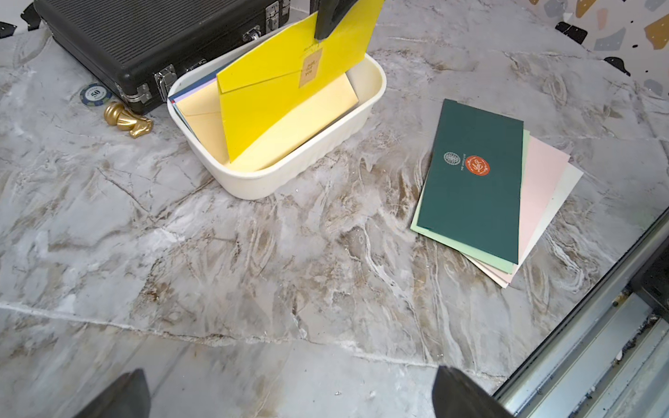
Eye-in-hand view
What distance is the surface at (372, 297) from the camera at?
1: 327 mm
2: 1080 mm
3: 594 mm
1
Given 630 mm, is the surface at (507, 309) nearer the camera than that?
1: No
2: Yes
2
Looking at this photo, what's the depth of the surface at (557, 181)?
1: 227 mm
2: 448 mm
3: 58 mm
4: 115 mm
2
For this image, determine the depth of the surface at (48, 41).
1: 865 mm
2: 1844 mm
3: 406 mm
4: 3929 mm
3
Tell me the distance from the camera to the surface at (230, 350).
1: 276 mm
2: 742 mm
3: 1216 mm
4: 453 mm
1
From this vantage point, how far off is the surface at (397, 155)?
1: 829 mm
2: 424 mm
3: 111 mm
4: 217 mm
2
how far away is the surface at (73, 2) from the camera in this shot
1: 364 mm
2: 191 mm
1
